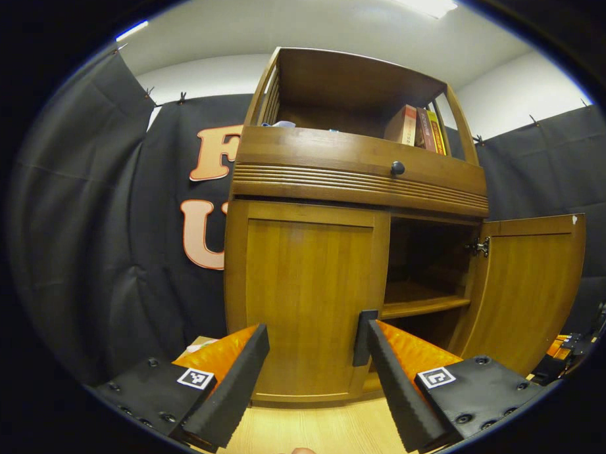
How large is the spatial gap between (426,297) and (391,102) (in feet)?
2.548

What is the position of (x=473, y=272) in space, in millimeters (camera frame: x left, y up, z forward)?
(-435, -133, 397)

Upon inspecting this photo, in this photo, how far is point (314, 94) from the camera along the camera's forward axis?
0.642 meters

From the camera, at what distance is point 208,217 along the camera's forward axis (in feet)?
2.677

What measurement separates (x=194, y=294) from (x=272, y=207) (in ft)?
2.549

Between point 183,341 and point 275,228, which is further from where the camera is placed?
point 183,341

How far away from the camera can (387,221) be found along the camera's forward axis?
1.153ft

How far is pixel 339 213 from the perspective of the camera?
1.128 ft

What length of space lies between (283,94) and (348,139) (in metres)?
0.519

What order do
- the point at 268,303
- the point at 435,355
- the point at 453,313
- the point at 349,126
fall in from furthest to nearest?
1. the point at 349,126
2. the point at 453,313
3. the point at 268,303
4. the point at 435,355

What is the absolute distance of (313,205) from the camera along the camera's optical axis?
0.343m

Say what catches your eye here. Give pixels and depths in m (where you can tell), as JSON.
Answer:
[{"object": "shelf", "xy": [422, 306], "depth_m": 0.406}, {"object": "cabinet", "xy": [357, 240], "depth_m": 0.345}, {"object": "pale wood floor", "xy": [330, 430]}]

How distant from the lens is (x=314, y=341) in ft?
1.091

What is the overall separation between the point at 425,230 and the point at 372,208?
44.4 centimetres

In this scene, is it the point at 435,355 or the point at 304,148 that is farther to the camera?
the point at 304,148

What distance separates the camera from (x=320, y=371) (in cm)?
32.9

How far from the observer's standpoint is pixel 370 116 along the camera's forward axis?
735mm

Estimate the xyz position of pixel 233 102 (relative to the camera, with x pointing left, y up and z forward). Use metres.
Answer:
(0.369, 0.731, 0.872)
